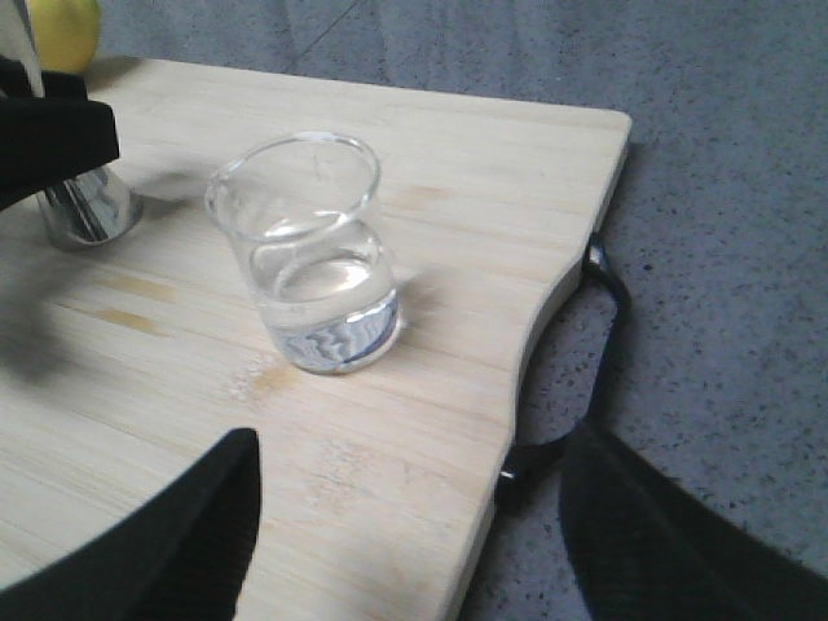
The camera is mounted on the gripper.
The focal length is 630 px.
[request] What is the Euclidean distance from the gripper fingertips to the lemon?
[reply] 34.6 cm
